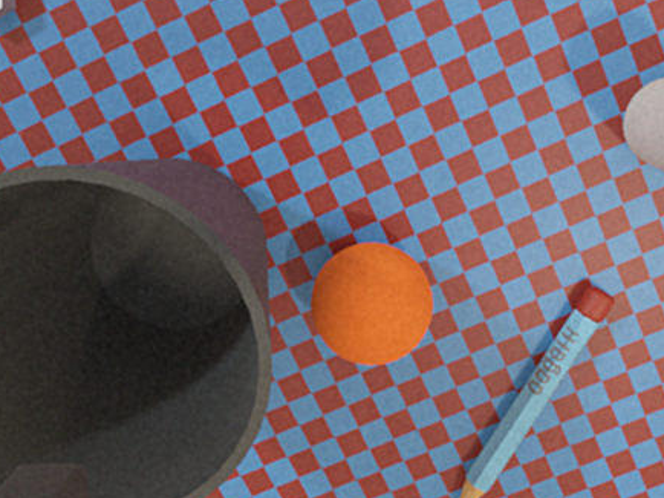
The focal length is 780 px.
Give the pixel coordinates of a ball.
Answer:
[372, 304]

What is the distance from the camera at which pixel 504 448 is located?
0.278 m

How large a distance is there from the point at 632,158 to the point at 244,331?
0.141 metres

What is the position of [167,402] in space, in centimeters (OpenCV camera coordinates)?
(-4.9, 4.6, 23.6)

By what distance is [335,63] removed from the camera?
0.254 meters

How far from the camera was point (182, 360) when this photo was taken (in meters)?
0.257

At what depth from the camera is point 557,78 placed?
252 mm

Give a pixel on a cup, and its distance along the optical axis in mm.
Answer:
[86, 331], 255 mm

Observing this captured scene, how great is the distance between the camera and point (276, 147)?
263mm

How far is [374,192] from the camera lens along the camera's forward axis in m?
0.265

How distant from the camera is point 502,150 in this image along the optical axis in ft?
0.850

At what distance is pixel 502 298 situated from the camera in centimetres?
27.3

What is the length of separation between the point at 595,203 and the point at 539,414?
81 mm

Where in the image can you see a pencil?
(536, 394)

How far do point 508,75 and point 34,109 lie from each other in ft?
0.518

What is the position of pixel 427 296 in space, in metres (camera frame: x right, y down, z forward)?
(0.030, 0.015, 0.245)
